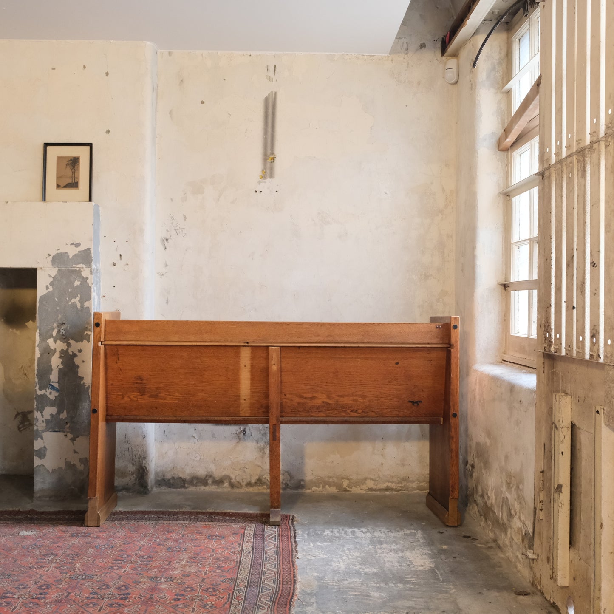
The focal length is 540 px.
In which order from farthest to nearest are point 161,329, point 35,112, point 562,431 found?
point 35,112 → point 161,329 → point 562,431

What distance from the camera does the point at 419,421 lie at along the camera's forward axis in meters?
3.15

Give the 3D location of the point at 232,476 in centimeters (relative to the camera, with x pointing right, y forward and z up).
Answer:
(-52, 373, -117)

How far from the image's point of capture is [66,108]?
12.0 ft

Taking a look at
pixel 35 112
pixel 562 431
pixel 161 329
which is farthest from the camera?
pixel 35 112

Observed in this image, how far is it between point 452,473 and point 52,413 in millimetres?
2538

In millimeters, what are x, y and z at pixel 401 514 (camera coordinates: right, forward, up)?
(571, 3273, -1257)

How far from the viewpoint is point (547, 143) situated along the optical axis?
2.29 m

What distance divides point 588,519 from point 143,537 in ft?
7.03

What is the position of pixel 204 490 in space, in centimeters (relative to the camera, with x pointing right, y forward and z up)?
(-70, 371, -126)

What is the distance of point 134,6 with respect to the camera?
3.21 metres

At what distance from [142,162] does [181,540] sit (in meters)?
2.38

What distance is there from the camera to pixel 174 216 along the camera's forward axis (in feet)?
12.4

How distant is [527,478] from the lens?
2.54m

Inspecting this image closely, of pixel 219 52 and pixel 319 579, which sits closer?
pixel 319 579

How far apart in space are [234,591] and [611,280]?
76.0 inches

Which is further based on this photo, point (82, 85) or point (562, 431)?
point (82, 85)

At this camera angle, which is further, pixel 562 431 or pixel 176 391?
pixel 176 391

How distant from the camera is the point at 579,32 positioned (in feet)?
6.69

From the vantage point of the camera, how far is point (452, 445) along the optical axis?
3.08 m

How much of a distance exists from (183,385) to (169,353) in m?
0.20

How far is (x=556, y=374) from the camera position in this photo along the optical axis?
225 cm

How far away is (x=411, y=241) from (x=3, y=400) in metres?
3.25
